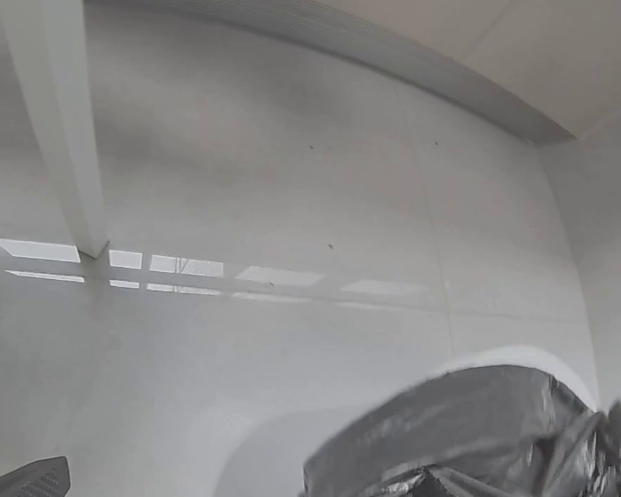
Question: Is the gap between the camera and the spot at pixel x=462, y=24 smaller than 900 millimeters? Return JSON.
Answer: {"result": true}

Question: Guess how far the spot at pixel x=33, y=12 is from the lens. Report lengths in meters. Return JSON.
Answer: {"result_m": 0.102}

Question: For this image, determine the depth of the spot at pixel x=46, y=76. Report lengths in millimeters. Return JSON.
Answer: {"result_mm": 130}

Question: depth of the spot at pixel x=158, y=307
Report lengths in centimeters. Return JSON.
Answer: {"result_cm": 33.0}

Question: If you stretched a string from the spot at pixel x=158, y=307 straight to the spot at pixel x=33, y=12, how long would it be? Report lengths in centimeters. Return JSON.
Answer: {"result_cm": 27.8}

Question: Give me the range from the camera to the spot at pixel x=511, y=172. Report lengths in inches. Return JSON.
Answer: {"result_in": 30.1}

